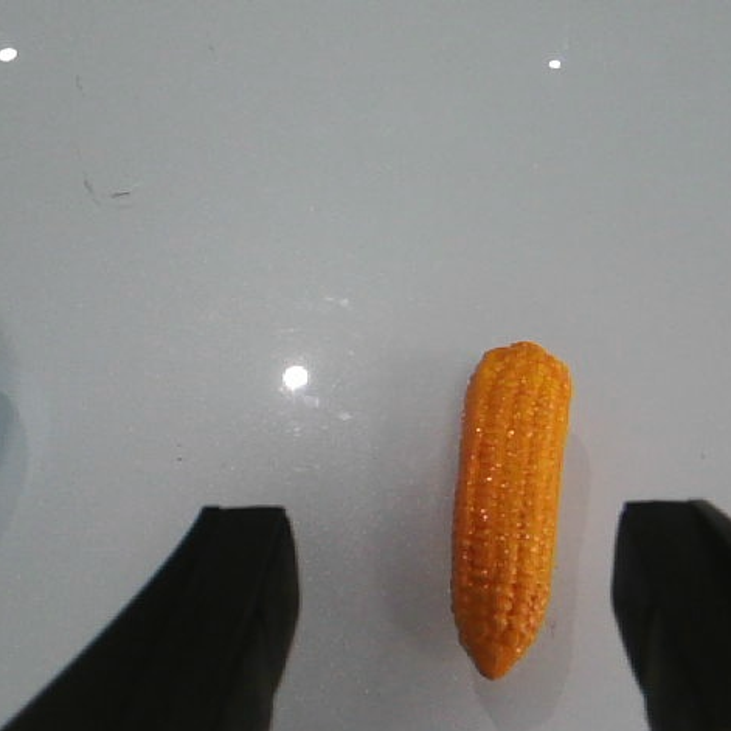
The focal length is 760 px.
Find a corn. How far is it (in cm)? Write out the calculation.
Location: (516, 410)
Endpoints: (489, 677), (523, 342)
Size in the image = √((523 − 489)² + (677 − 342)²) = 337 px
Real size ≈ 13.5 cm
Distance from the camera = focal length × real size ÷ size in the image = 760 × 13.5 ÷ 337 = 30.4 cm
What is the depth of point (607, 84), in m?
0.483
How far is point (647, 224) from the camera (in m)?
0.422
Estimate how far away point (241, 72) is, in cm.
49.4
